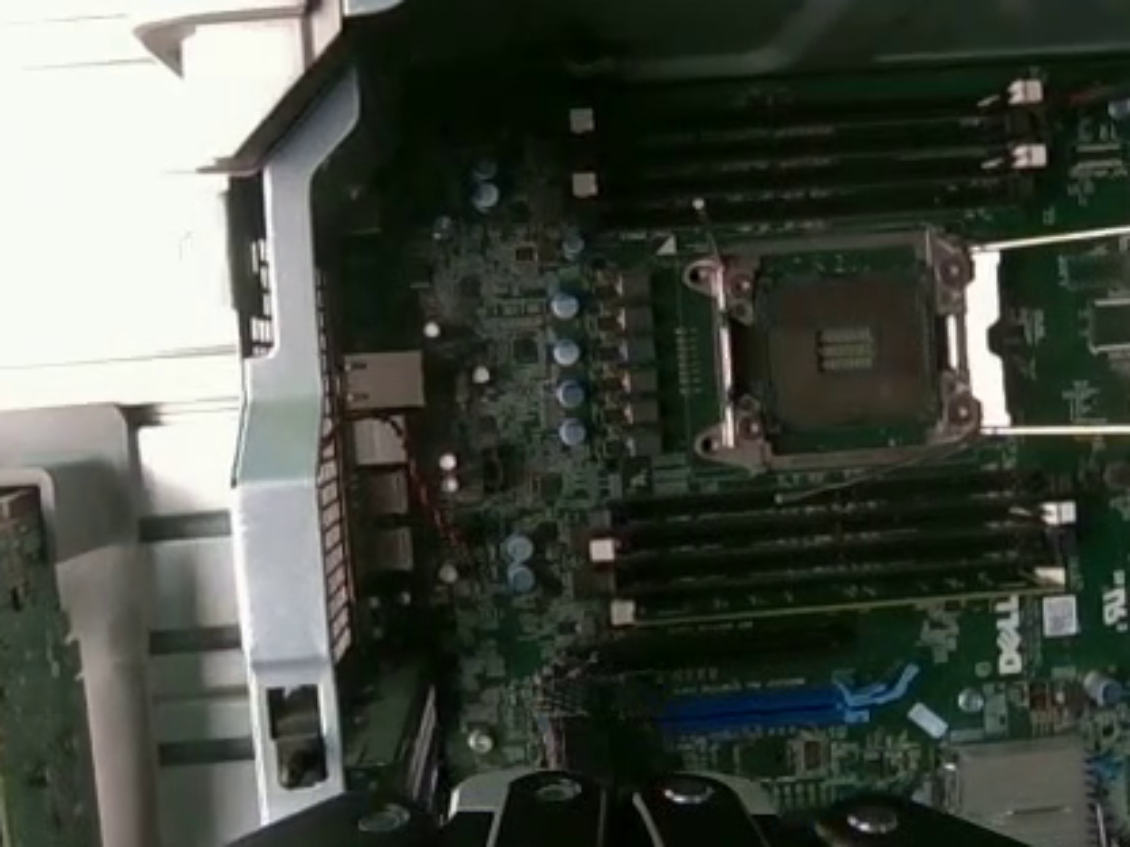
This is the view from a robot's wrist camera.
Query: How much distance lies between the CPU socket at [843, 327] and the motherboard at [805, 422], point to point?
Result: about 3.4 cm
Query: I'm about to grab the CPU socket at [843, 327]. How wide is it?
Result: about 8.3 cm
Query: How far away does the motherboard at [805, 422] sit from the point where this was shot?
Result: about 35.2 cm
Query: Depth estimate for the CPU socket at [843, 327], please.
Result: about 35.2 cm
